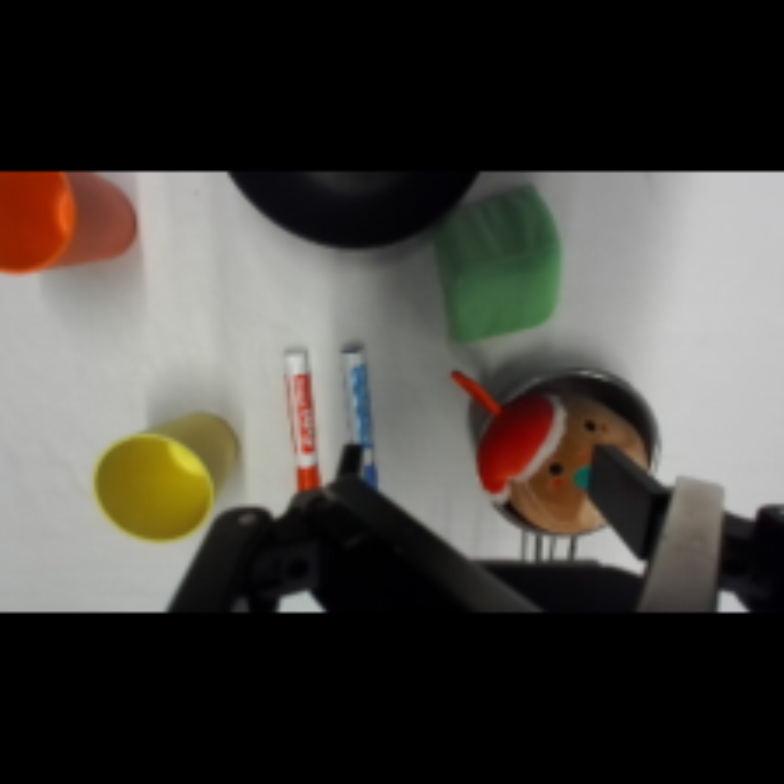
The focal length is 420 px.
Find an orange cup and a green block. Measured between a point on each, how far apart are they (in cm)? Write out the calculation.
Orange cup: pixel (47, 218), depth ~ 29.4 cm
Green block: pixel (498, 260), depth ~ 27.9 cm
Difference across the image ~ 31.1 cm
Depth difference = 29.4 - 27.9 = 1.5 cm
Distance = sqrt(difference across the image**2 + depth difference**2) = sqrt(31.1**2 + 1.5**2) = 31.1 cm
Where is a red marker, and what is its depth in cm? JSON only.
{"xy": [299, 369], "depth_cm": 32.8}
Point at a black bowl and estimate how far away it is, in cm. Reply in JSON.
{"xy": [355, 211], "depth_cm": 29.1}
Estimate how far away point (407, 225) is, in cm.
26.6
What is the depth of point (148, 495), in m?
0.318
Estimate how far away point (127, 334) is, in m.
0.330
